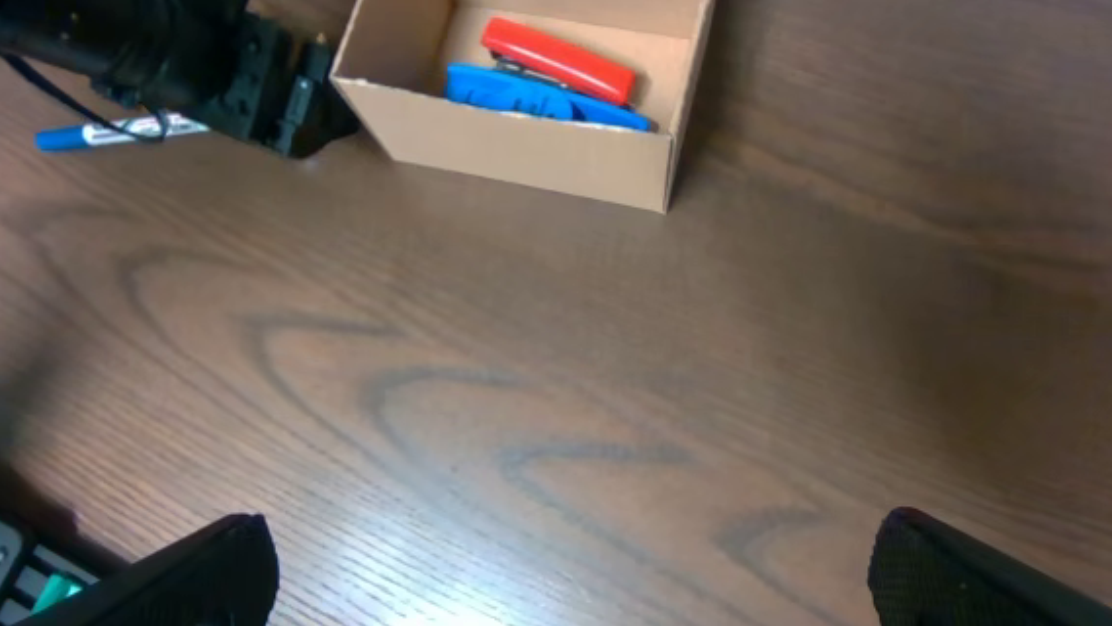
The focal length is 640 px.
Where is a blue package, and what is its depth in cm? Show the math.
Position in the image: (483, 87)
Endpoints: (447, 80), (647, 120)
Apparent span = √((647 − 447)² + (120 − 80)²) = 204 px
Actual span ≈ 13.4 cm
Depth = focal length × actual span ÷ apparent span = 640 × 13.4 ÷ 204 = 42.0 cm
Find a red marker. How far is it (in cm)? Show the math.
Position in the image: (518, 44)
Endpoints: (487, 29), (631, 92)
Apparent span = √((631 − 487)² + (92 − 29)²) = 157 px
Actual span ≈ 10.0 cm
Depth = focal length × actual span ÷ apparent span = 640 × 10.0 ÷ 157 = 40.8 cm
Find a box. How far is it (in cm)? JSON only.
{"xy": [636, 18], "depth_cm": 42.6}
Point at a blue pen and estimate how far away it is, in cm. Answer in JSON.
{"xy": [85, 135], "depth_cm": 45.1}
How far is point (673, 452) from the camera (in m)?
0.377
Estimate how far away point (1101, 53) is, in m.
0.408
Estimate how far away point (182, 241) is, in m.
0.440
